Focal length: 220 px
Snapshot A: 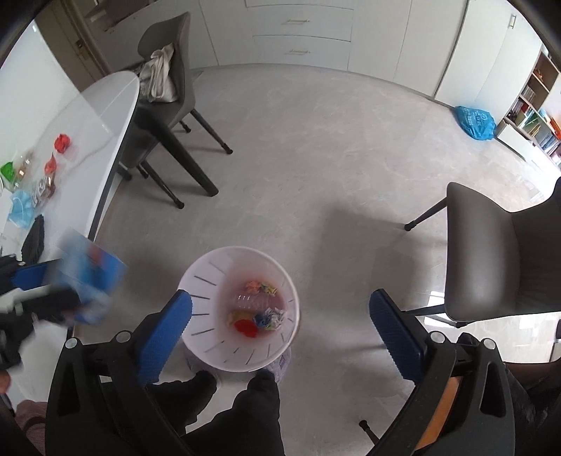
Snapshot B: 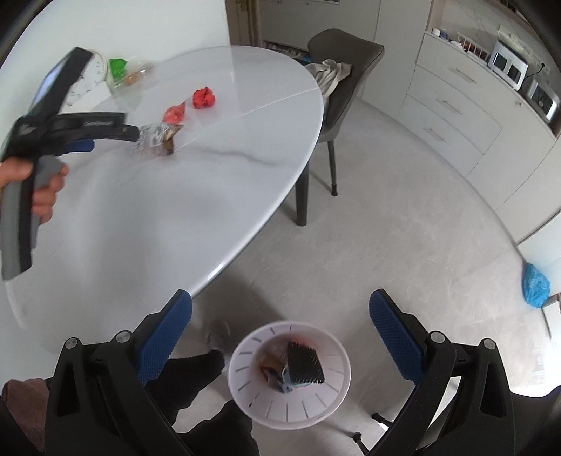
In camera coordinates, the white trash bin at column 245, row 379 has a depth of 43.0 centimeters.
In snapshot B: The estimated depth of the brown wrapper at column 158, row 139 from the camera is 31.7 centimeters.
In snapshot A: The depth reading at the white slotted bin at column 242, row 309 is 58.8 centimeters.
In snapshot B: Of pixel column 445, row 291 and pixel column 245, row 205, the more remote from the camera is pixel column 445, row 291.
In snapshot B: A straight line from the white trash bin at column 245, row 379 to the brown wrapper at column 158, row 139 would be 55.0 centimeters long.
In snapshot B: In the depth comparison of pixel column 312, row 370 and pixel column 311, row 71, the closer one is pixel column 312, row 370.
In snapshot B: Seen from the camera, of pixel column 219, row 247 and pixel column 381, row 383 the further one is pixel column 381, row 383.
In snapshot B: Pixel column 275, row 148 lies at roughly 33.0 centimeters from the camera.
